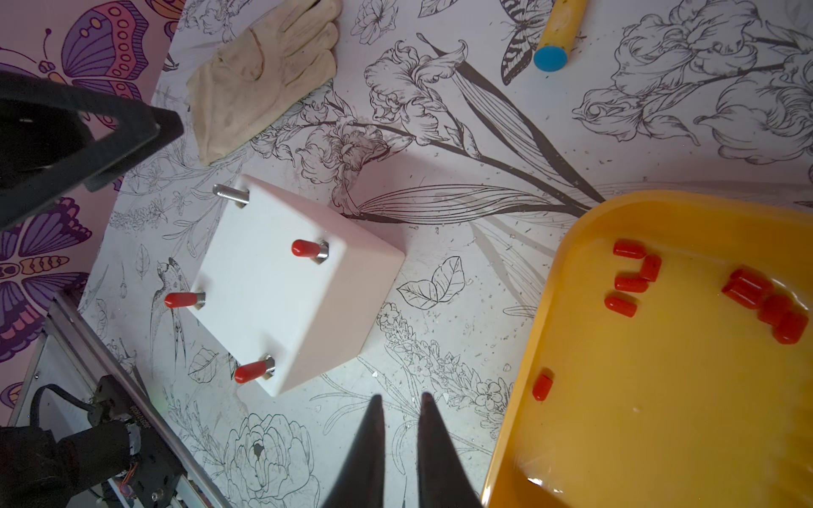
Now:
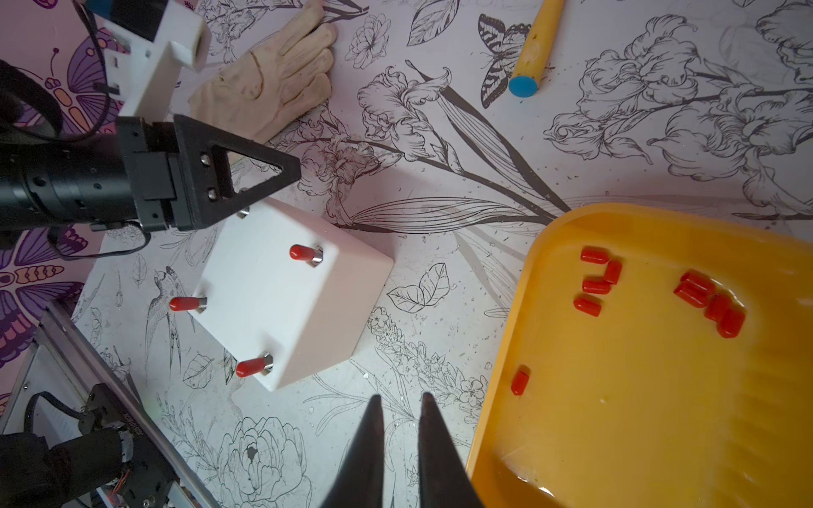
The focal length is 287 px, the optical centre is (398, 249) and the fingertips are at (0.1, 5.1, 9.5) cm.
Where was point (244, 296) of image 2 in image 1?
[243, 294]
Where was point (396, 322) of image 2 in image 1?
[407, 319]
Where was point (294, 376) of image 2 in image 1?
[299, 379]
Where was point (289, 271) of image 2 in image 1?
[292, 269]
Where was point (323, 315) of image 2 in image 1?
[329, 314]
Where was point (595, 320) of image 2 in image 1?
[629, 321]
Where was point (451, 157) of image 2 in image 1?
[467, 140]
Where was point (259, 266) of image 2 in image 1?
[260, 262]
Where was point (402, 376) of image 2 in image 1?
[413, 376]
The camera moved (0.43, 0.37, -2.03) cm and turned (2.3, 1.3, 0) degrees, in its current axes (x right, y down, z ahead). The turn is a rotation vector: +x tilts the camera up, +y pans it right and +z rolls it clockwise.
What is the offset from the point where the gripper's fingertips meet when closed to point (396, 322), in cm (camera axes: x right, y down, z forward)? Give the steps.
Same point in image 1: (407, 319)
Lens distortion: small
Corrected for the turn = (407, 319) rotated by (-2.3, -1.3, 0) degrees = (401, 331)
Parallax in y = 331 - 322 = 9 px, too small to triangulate
Estimated depth ≈ 28.7 cm
Right of the camera ≈ -0.1 cm
Down from the camera ≈ 6.9 cm
From the fingertips = (right, down, depth) - fingertips = (-0.1, 6.9, 28.7) - (0.1, 5.1, 9.5) = (-0.2, 1.8, 19.2) cm
If I closed now, would that point be between the fingertips? no
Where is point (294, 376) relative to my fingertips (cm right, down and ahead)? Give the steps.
Same point in image 1: (299, 379)
Lens distortion: small
Corrected for the turn = (299, 379) rotated by (-2.3, -1.3, 0) degrees = (290, 394)
Parallax in y = 394 - 376 = 18 px
Pixels from centre = 394 - 249 = 145 px
Depth = (focal length × move down - pixels from centre × move ahead) / parallax = (287 × 0.37 - 145 × (-2.03)) / 18 = (106.19 - (-294.35)) / 18 = 400.54 / 18 = 22.3 cm
Right of the camera ≈ -8.0 cm
Down from the camera ≈ 9.3 cm
From the fingertips = (right, down, depth) - fingertips = (-8.0, 9.3, 22.3) - (0.1, 5.1, 9.5) = (-8.1, 4.2, 12.8) cm
If I closed now, would that point be between the fingertips? no
